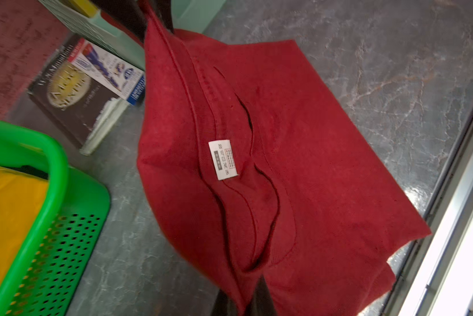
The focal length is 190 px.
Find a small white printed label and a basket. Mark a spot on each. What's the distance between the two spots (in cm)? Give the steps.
Small white printed label: at (221, 149), depth ≈ 18.8 cm
Basket: at (29, 304), depth ≈ 19.9 cm
Difference across the image ≈ 24.8 cm
Depth difference = 19.9 − 18.8 = 1.1 cm
Straight-line distance = √(difference across the image² + depth difference²) = √(24.8² + 1.1²) = 24.8 cm
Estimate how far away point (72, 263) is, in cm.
23.5
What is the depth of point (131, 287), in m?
0.240
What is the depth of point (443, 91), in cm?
20.9
